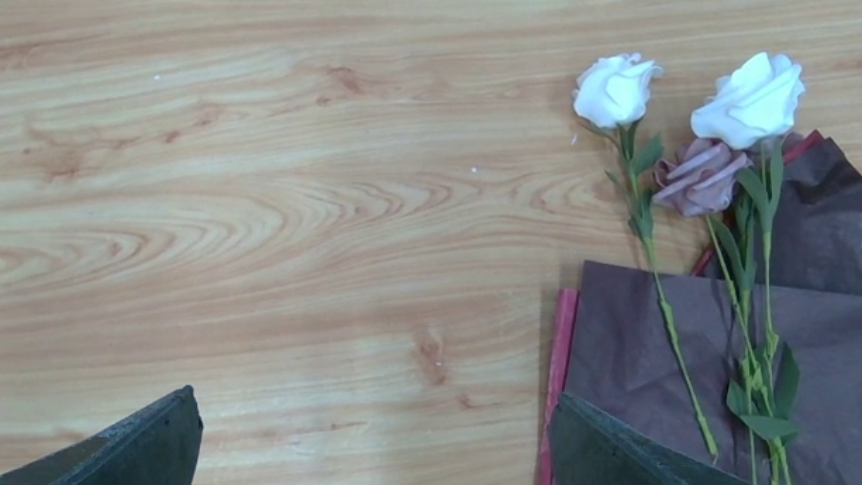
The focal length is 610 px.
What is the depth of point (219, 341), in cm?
35.7
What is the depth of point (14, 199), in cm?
37.2
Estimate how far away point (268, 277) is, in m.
0.362
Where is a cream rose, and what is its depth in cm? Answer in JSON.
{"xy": [748, 114], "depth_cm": 30.0}
